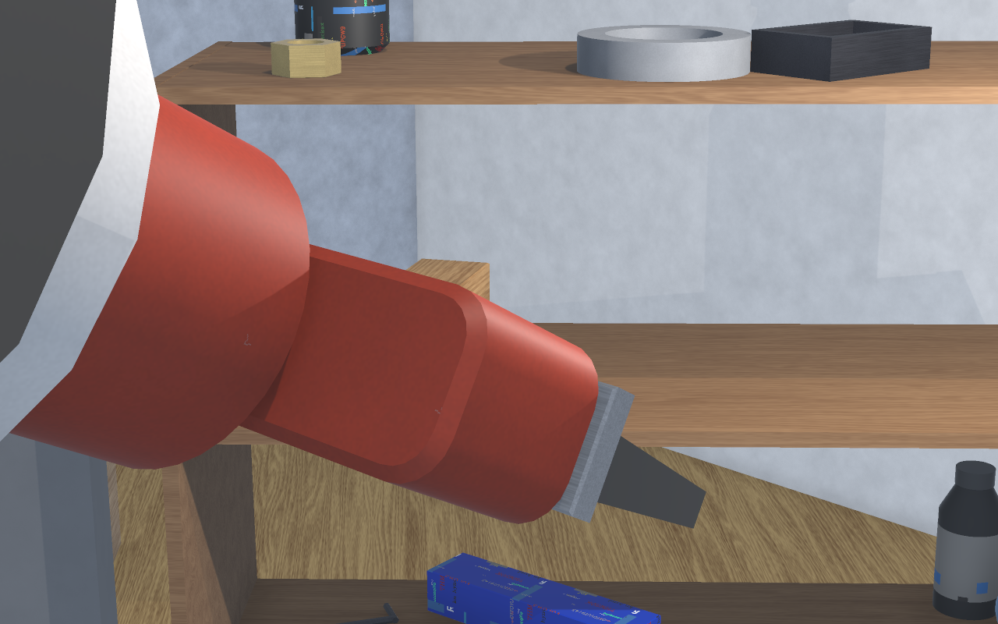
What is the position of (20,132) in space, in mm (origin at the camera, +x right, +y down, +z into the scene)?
(-47, -18, 166)

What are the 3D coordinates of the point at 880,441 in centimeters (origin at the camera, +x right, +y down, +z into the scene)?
(24.3, 8.3, 106.7)

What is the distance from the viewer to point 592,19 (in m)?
3.559

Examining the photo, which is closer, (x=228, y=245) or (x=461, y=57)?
(x=228, y=245)

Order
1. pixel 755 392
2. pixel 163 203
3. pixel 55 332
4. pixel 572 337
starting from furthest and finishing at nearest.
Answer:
pixel 572 337, pixel 755 392, pixel 163 203, pixel 55 332

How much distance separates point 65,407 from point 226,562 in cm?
106.0

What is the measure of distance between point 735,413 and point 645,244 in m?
2.477

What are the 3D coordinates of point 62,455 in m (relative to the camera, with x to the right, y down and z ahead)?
(-0.325, 0.107, 1.248)

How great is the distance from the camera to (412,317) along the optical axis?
0.226 m

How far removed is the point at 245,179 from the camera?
230 millimetres

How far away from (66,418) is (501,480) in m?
0.059

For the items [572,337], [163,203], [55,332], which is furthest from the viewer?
[572,337]

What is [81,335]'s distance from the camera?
0.192 metres

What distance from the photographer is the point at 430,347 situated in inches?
8.77

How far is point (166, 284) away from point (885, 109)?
297.4 cm

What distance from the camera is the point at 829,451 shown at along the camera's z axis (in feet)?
10.851

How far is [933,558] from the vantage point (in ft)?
10.050

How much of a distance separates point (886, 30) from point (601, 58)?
0.185m

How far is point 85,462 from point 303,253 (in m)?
1.061

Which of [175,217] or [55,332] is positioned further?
[175,217]

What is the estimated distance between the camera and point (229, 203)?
22.4cm

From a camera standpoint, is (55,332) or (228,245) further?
(228,245)

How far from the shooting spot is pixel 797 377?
1.177 m
